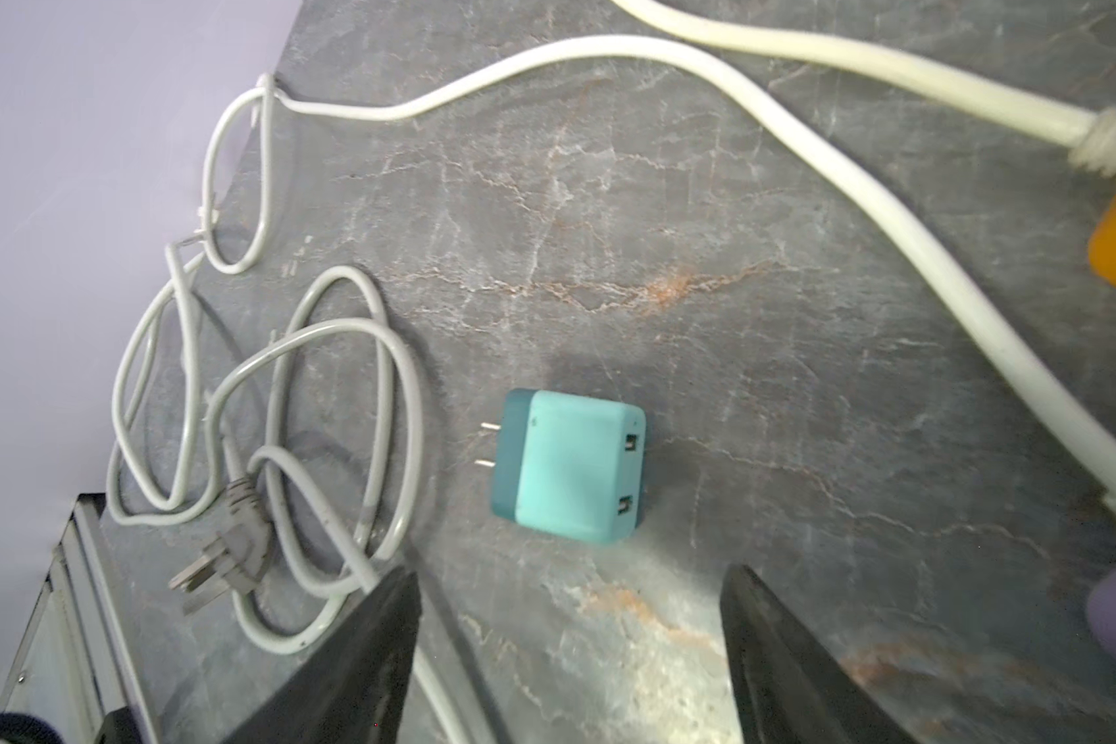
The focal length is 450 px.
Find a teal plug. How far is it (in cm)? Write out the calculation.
Pixel: (568, 442)
Opposite edges: (496, 454), (640, 478)
Size in pixels = √((640 − 496)² + (478 − 454)²) = 146 px
Actual size ≈ 4.8 cm
Depth = focal length × actual size / size in pixels = 450 × 4.8 / 146 = 14.8 cm
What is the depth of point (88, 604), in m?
0.369
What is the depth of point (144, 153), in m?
0.385
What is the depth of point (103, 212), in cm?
37.9
